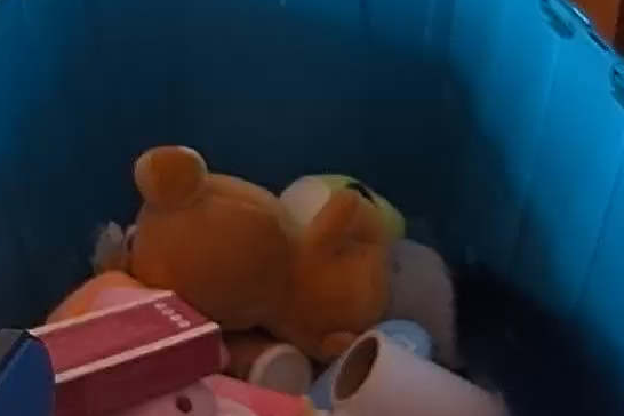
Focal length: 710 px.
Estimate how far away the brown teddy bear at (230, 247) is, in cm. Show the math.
True size ≈ 16.4 cm
Endpoints: (136, 223), (388, 289)
Apparent size = √((388 - 136)² + (289 - 223)²) = 260 px
Distance = focal length · true size / apparent size = 710 · 16.4 / 260 = 44.8 cm
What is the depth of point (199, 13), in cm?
61.8
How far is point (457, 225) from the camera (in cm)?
60.4
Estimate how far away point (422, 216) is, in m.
0.701
